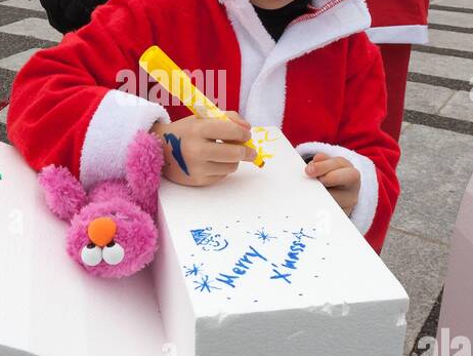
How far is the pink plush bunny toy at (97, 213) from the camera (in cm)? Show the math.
Endpoints: (136, 136), (135, 274)
Real size ≈ 18.3 cm
Apparent size = √((136 - 135)² + (274 - 136)²) = 138 px
Focal length ≈ 710 px
Depth = focal length · real size / apparent size = 710 · 18.3 / 138 = 94.2 cm
